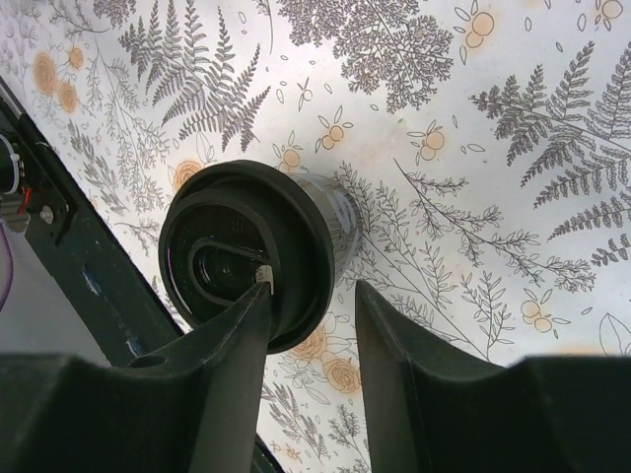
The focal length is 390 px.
Which is more close to camera, the surface at 346,293 or the surface at 465,269? Reply in plain English.
The nearer to the camera, of the surface at 346,293 and the surface at 465,269, is the surface at 465,269.

how far past the surface at 510,316 is the surface at 305,349, depth-wise
No need to be exact. Reply in plain English.
The depth of the surface at 305,349 minus the depth of the surface at 510,316 comes out to 8 cm.

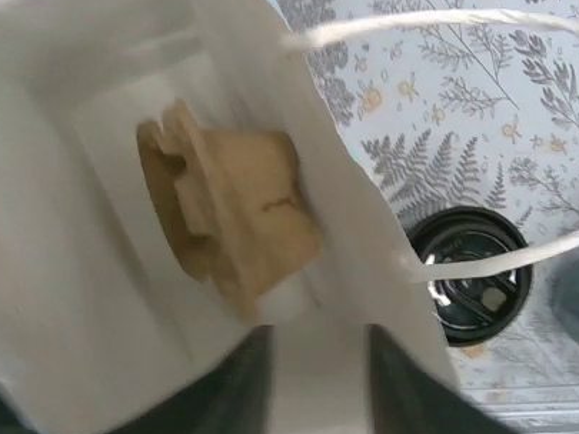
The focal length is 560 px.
Which is more close to camera, the surface at 133,430 or the surface at 343,84? Reply in plain English.
The nearer to the camera, of the surface at 133,430 and the surface at 343,84, is the surface at 133,430.

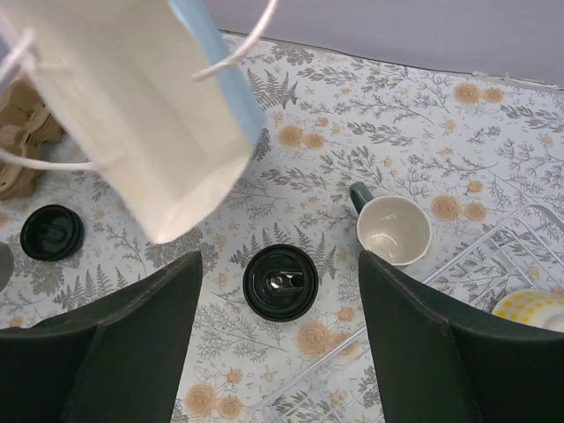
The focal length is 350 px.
Which is more close to camera, the surface at 190,324 or the surface at 299,305? Reply in plain English.
The nearer to the camera, of the surface at 190,324 and the surface at 299,305, is the surface at 190,324.

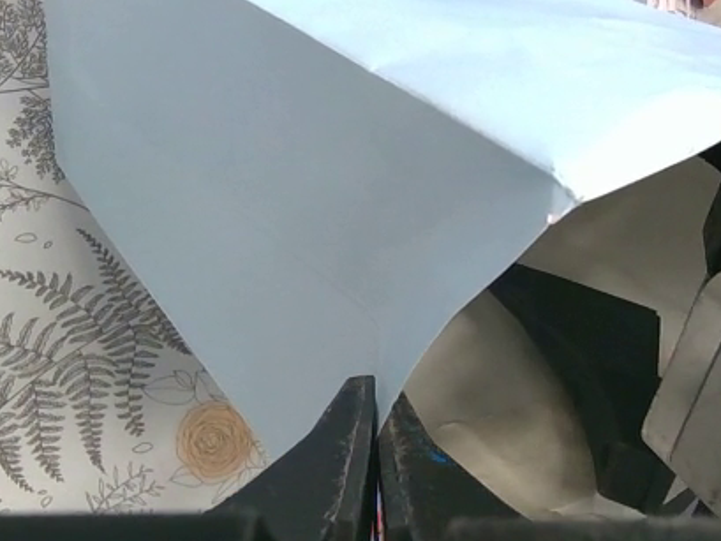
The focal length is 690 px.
Which is more close to camera, the surface at 526,37 or the surface at 698,125? Reply in plain English.
The nearer to the camera, of the surface at 526,37 and the surface at 698,125, is the surface at 698,125.

